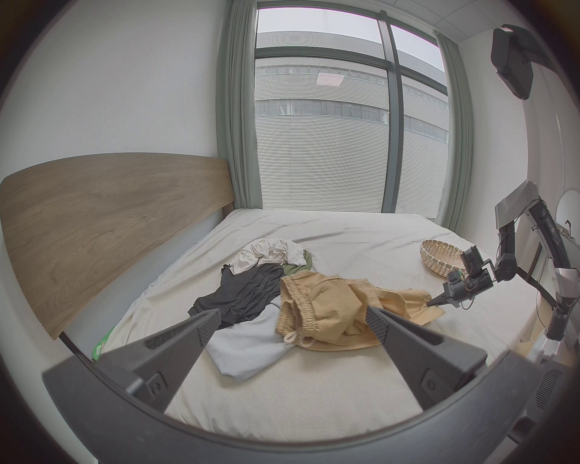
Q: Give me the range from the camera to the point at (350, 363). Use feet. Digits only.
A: 0.9
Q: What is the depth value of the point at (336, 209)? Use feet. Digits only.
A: 5.1
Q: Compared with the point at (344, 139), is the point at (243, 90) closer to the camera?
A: yes
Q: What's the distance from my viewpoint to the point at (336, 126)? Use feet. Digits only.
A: 4.2
